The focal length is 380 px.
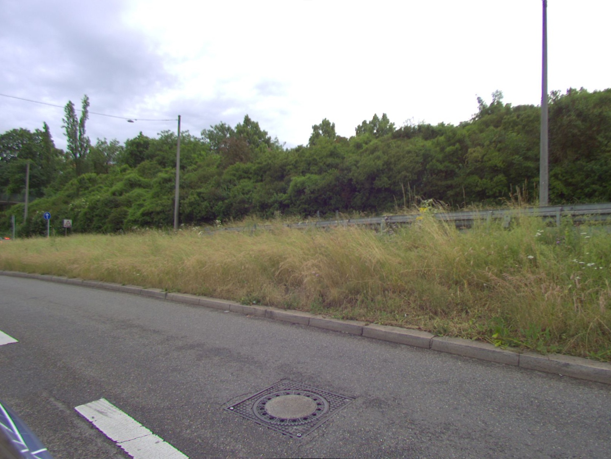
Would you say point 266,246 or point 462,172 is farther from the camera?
point 462,172

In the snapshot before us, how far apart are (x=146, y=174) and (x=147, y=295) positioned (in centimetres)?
5039

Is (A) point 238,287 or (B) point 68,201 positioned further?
(B) point 68,201

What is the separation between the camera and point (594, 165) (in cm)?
1859

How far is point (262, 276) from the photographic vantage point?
8.43 metres

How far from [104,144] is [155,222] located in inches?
1883

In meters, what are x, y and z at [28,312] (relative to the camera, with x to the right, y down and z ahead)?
(-5.51, 1.60, 7.67)

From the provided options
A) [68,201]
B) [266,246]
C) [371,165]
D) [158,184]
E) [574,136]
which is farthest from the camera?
[68,201]

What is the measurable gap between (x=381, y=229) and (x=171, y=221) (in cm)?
3324

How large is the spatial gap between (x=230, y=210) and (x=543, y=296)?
31.8 metres

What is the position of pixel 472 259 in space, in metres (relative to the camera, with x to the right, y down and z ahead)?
(2.82, 0.49, 6.41)

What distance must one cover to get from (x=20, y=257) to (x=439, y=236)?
16332 millimetres

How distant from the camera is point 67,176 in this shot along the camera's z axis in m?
67.4

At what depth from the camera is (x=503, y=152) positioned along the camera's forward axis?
21586 millimetres

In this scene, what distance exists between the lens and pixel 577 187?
1935 cm

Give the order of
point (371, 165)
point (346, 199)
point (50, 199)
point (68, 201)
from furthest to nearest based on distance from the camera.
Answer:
point (50, 199)
point (68, 201)
point (346, 199)
point (371, 165)

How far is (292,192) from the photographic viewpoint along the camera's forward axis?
101 feet

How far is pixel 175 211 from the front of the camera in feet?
118

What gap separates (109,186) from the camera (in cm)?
5565

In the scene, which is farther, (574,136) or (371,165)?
(371,165)

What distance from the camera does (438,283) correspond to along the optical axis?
585 cm

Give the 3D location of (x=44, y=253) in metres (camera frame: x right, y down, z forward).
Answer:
(-10.89, 0.99, 16.04)

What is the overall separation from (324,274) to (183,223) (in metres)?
33.2
